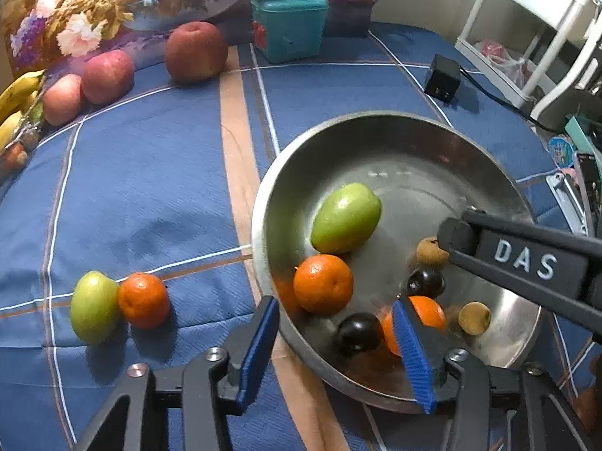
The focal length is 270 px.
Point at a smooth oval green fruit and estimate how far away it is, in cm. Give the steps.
Location: (346, 218)
Endpoints: (321, 204), (369, 237)
Size in pixels = sqrt((369 - 321)**2 + (237 - 204)**2) = 58 px
True size ~ 3.8 cm
Depth = focal length * true size / size in pixels = 270 * 3.8 / 58 = 17.7 cm
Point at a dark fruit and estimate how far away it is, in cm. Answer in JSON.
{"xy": [359, 333], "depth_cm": 14.9}
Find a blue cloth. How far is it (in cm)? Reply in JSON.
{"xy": [129, 188], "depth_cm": 18.7}
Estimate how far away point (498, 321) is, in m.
0.18
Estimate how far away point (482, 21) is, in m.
0.43
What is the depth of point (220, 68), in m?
0.26
